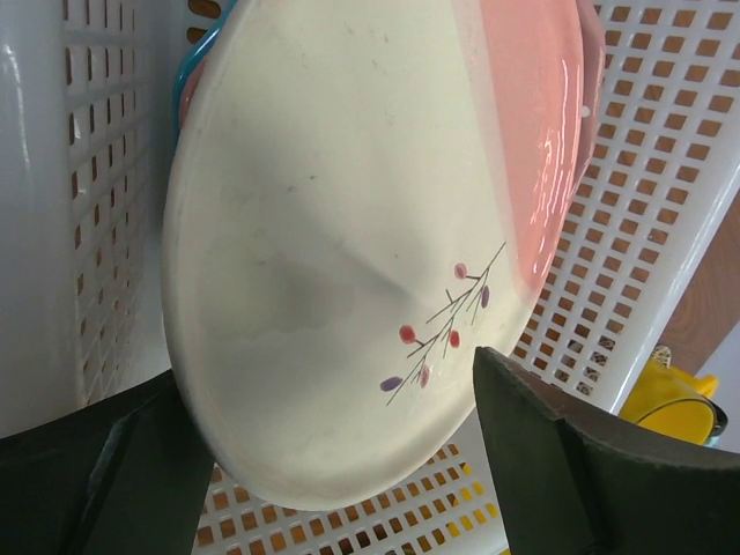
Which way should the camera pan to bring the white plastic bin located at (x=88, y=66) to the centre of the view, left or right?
Left
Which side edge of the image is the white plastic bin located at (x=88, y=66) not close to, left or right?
Right
